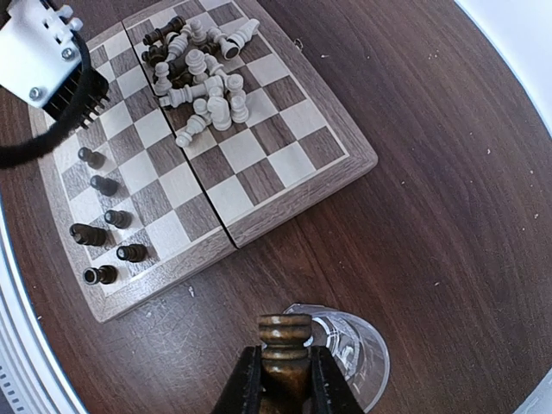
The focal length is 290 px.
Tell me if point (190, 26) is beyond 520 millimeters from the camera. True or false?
False.
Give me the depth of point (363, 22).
304 millimeters.
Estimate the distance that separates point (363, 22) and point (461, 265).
303 millimeters.
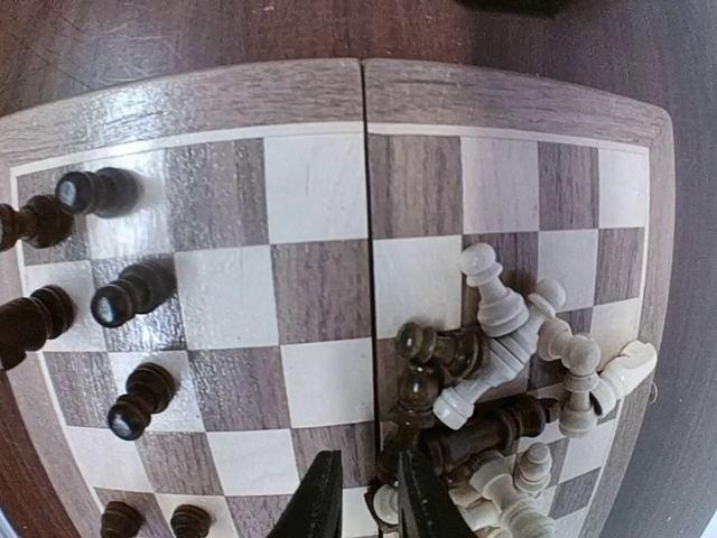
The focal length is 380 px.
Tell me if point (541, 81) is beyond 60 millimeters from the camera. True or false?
True.
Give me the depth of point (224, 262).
105 millimeters.
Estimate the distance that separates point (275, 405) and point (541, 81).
142 millimeters.
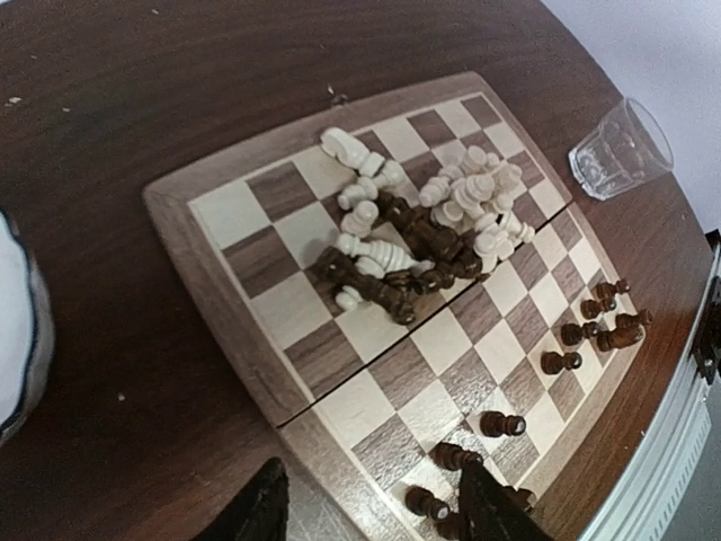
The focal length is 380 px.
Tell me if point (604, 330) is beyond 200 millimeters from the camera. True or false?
True.
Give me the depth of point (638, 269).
346 millimeters.
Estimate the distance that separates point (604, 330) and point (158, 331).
311 millimeters.
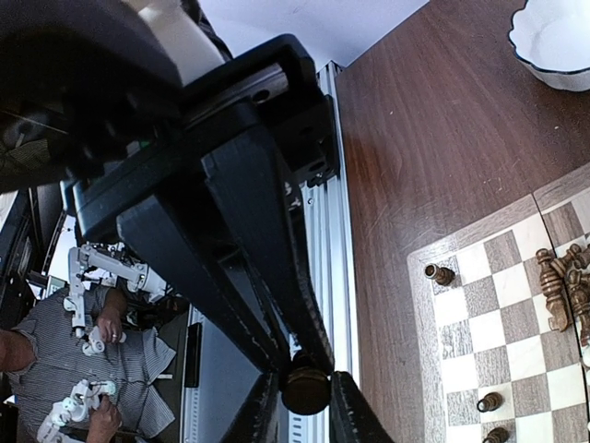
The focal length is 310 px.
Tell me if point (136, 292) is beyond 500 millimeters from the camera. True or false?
True.
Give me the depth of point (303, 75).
94 millimeters.
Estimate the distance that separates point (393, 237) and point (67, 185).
336 millimeters.
